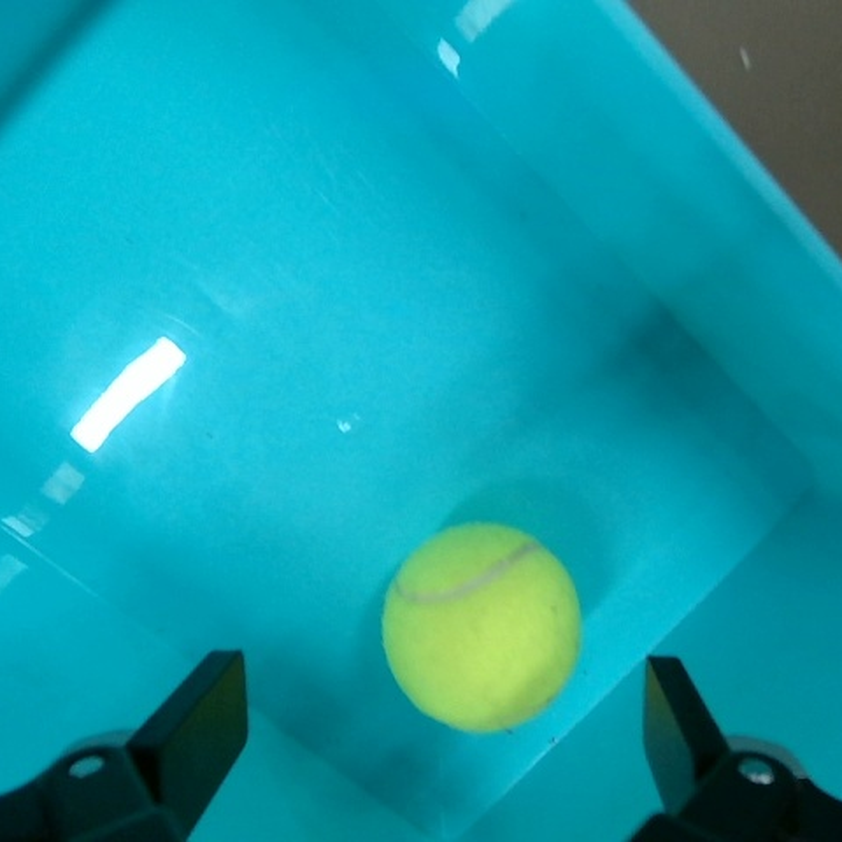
[request] How wide does the hand have to open to take the small fuzzy yellow-green tennis ball?
[reply] Just about 7 cm.
[request] What's the depth of the small fuzzy yellow-green tennis ball in this frame?
[reply] 22 cm or so.
